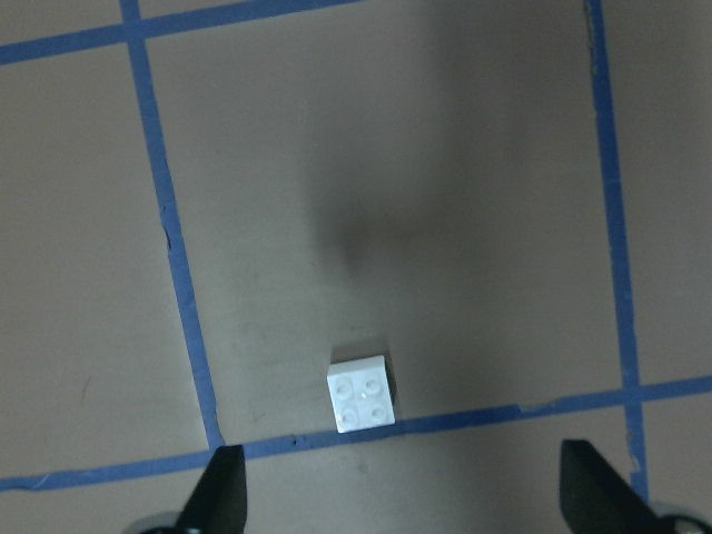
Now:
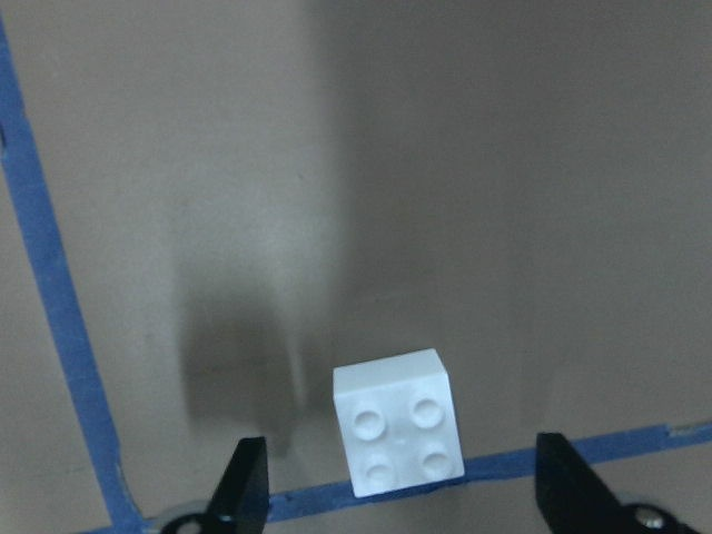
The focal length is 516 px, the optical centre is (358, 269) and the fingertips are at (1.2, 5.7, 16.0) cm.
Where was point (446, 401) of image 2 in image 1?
[383, 381]
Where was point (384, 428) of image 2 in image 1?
[351, 394]
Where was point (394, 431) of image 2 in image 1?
[357, 396]
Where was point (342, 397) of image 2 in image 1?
[331, 378]
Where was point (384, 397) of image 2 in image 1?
[351, 378]
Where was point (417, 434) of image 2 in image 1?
[369, 398]
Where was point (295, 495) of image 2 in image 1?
[308, 436]
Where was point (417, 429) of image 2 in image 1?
[368, 396]
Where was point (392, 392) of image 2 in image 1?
[355, 376]
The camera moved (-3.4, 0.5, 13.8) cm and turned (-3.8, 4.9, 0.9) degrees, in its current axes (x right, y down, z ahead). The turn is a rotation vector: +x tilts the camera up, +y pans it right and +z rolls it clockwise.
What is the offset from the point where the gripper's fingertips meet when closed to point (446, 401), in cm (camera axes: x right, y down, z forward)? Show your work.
Same point in image 1: (383, 381)
Lens distortion: small
Corrected for the turn = (383, 381) rotated by (3.8, -4.9, -0.9) degrees = (340, 345)
Shift in x = 340 - 446 = -106 px
Pixels from centre = 340 - 358 = -18 px
Depth = (focal length × move right - pixels from centre × move ahead) / shift = (516 × (-3.4) - (-18) × 13.8) / (-106) = (-1754.4 - (-248.4)) / (-106) = -1506 / (-106) = 14.2 cm
Right of the camera = (x - centre x) × depth / focal length = (446 - 358) × 14.2 / 516 = 2.4 cm
Down from the camera = (y - centre y) × depth / focal length = (401 - 269) × 14.2 / 516 = 3.6 cm
From the fingertips = (right, down, depth) - fingertips = (2.4, 3.6, 14.2) - (1.2, 5.7, 16.0) = (1.2, -2.1, -1.8) cm
Between the fingers? no
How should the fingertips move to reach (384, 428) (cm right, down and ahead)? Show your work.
Same point in image 1: (351, 394)
Lens distortion: small
Corrected for the turn = (351, 394) rotated by (3.8, -4.9, -0.9) degrees = (309, 359)
Shift in x = 309 - 384 = -75 px
Pixels from centre = 309 - 358 = -49 px
Depth = (focal length × move right - pixels from centre × move ahead) / shift = (516 × (-3.4) - (-49) × 13.8) / (-75) = (-1754.4 - (-676.2)) / (-75) = -1078.2 / (-75) = 14.4 cm
Right of the camera = (x - centre x) × depth / focal length = (384 - 358) × 14.4 / 516 = 0.7 cm
Down from the camera = (y - centre y) × depth / focal length = (428 - 269) × 14.4 / 516 = 4.4 cm
From the fingertips = (right, down, depth) - fingertips = (0.7, 4.4, 14.4) - (1.2, 5.7, 16.0) = (-0.5, -1.3, -1.6) cm
Between the fingers? maybe
